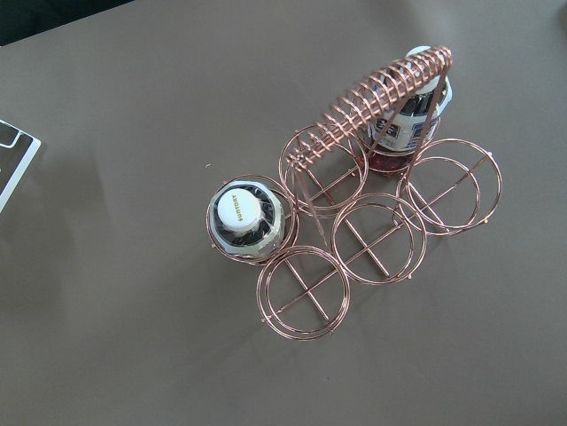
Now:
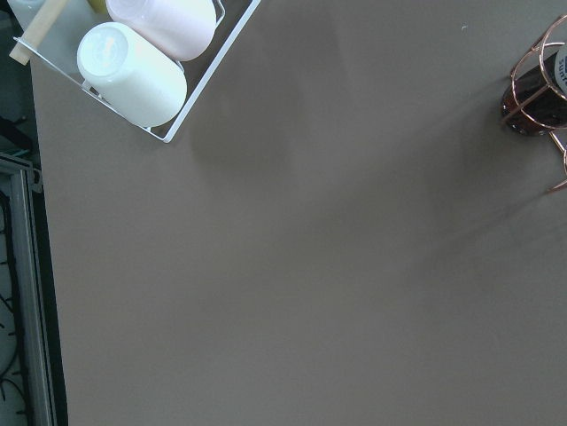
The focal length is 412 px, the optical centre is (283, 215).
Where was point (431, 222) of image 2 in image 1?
[186, 347]
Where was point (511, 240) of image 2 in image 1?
[254, 357]
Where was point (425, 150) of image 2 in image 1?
[178, 280]
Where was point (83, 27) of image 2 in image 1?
out of view
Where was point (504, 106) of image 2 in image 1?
hidden
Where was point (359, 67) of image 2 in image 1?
[120, 207]
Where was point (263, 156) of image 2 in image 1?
[40, 297]
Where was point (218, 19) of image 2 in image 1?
out of view
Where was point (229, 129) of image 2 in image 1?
[9, 273]
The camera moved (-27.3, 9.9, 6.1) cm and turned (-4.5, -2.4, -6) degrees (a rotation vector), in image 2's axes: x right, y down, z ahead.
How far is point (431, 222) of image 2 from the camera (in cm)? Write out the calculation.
Same point in image 1: (186, 347)
Lens distortion: small
Without the rotation = (186, 347) rotated by (4.5, 2.4, 6) degrees = (195, 302)
Parallax in x = 195 − 431 = -236 px
Pixels from centre = 195 − 283 = -88 px
Depth = (focal length × move right − pixels from centre × move ahead) ÷ parallax = (412 × (-27.3) − (-88) × 6.1) ÷ (-236) = (-11247.6 − (-536.8)) ÷ (-236) = -10710.8 ÷ (-236) = 45.4 cm
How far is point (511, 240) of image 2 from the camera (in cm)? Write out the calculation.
Same point in image 1: (254, 357)
Lens distortion: small
Without the rotation = (254, 357) rotated by (4.5, 2.4, 6) degrees = (259, 319)
Parallax in x = 259 − 511 = -252 px
Pixels from centre = 259 − 283 = -24 px
Depth = (focal length × move right − pixels from centre × move ahead) ÷ parallax = (412 × (-27.3) − (-24) × 6.1) ÷ (-252) = (-11247.6 − (-146.4)) ÷ (-252) = -11101.2 ÷ (-252) = 44.1 cm
